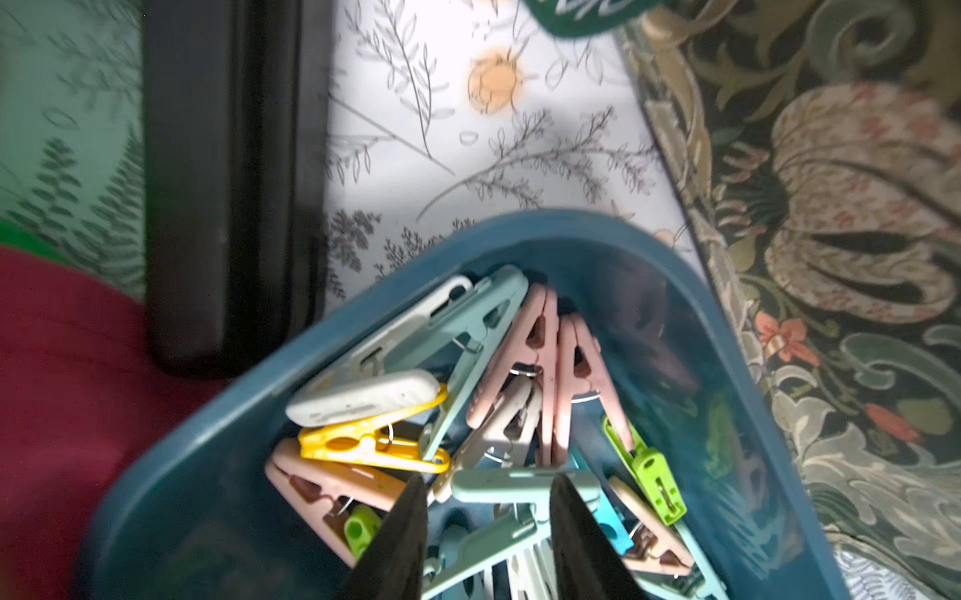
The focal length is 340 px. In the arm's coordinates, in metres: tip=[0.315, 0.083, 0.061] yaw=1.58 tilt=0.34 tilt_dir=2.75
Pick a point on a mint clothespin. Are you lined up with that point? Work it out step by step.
Mint clothespin: at (519, 485)
Spot straight below the gripper: (475, 432)
Offset right in the image ≈ 0.014 m
Offset up in the image ≈ -0.012 m
Image right, in the arm's axes = (cos(yaw), sin(yaw)) = (cos(1.58), sin(1.58)) = (-0.009, 1.000)
Image up, in the arm's axes = (-sin(yaw), cos(yaw)) = (-1.000, -0.009)
Move = offset right × image right + offset up × image up = 0.014 × (-0.009, 1.000) + (-0.012) × (-1.000, -0.009) = (0.012, 0.014) m
Target = tip + move = (0.315, 0.083) + (0.012, 0.014) = (0.327, 0.097) m
Distance to move = √(0.012² + 0.014²) = 0.018 m
Lined up (within 0.02 m)? 0.018 < 0.02, so yes
